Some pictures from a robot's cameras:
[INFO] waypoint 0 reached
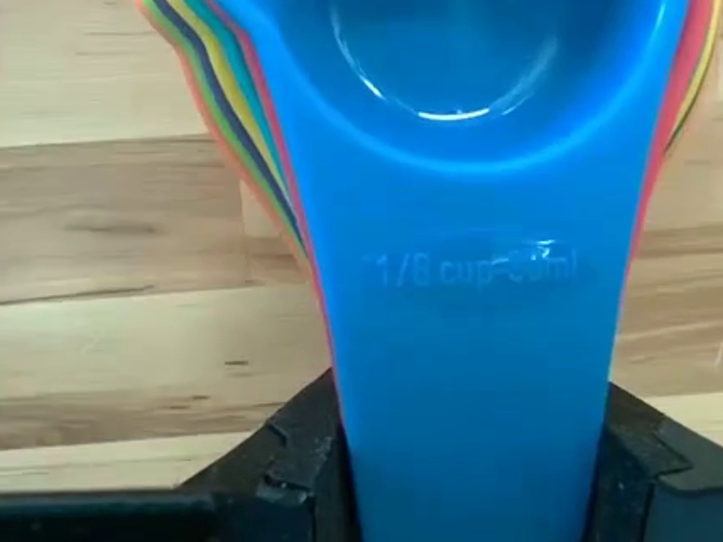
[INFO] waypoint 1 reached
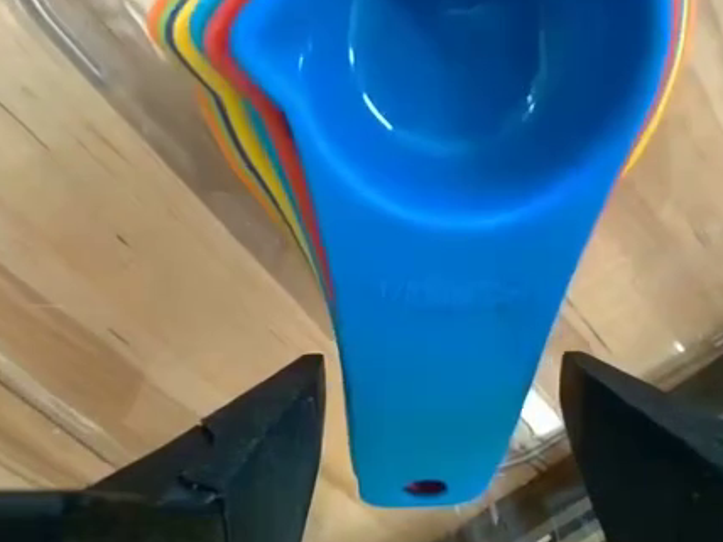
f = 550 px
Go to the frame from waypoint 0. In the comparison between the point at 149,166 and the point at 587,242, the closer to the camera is the point at 587,242.
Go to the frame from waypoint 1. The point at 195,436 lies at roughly 6.9 cm from the camera.
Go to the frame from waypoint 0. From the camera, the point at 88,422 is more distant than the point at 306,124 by 10.9 cm.
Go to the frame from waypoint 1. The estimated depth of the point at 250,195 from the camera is 16.2 cm.
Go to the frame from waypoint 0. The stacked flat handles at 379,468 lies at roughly 7.6 cm from the camera.
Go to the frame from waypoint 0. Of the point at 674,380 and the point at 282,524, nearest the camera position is the point at 282,524.
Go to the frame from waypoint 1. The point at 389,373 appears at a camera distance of 9.6 cm.
